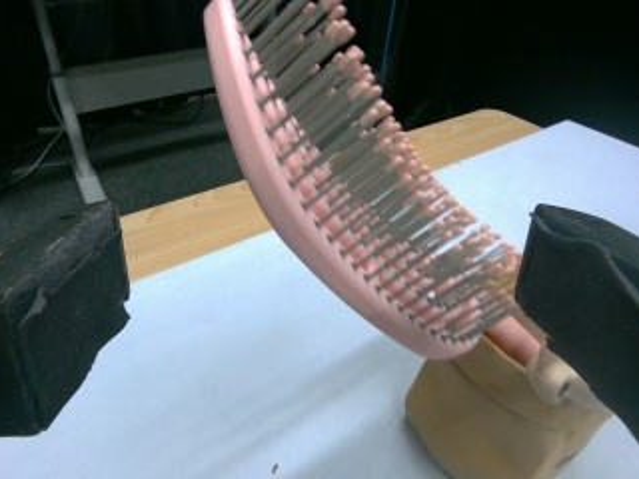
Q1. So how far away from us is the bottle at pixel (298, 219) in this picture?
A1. not in the image

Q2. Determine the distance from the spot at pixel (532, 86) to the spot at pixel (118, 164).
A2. 1403 mm

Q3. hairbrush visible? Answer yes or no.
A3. yes

